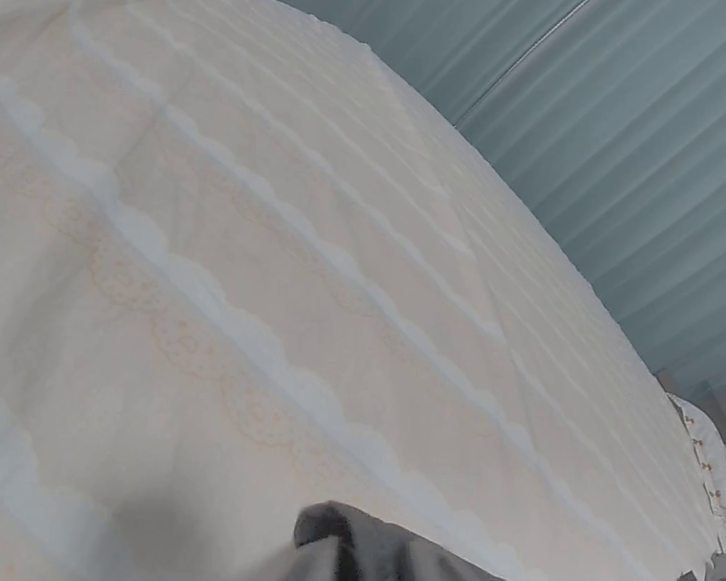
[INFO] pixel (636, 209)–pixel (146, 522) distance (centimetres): 149.8
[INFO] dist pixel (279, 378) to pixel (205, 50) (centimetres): 28.3
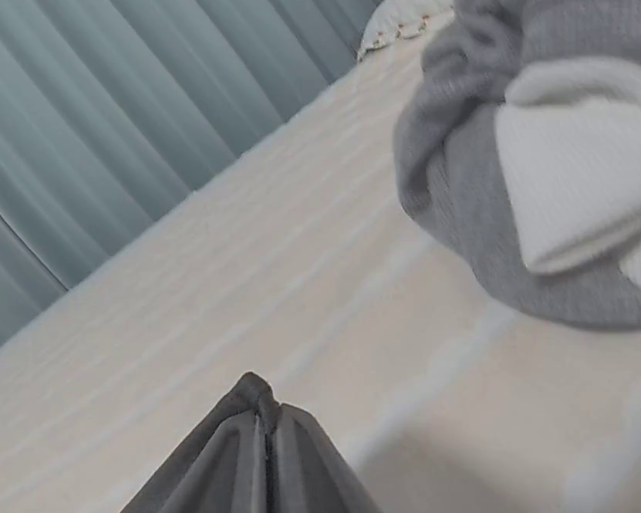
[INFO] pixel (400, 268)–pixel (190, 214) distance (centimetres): 59.1
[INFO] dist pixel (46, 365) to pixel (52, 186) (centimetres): 85.6
